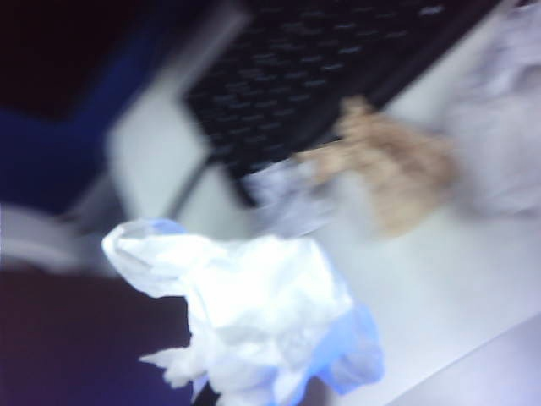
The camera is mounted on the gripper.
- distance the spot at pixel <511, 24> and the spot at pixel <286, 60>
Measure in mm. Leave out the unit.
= 169
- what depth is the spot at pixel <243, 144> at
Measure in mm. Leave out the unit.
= 359
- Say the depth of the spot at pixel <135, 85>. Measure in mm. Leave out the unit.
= 503
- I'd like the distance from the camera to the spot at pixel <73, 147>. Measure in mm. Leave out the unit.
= 546
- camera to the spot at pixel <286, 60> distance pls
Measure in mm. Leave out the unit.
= 335
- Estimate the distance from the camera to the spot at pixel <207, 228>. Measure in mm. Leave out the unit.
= 409
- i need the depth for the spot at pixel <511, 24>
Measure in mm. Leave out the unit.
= 268
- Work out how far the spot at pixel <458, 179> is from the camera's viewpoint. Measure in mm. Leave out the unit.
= 278
